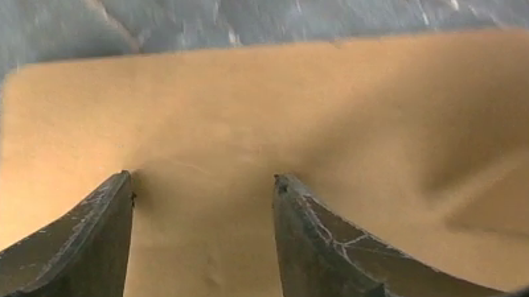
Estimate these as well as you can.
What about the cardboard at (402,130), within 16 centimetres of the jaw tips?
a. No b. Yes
b
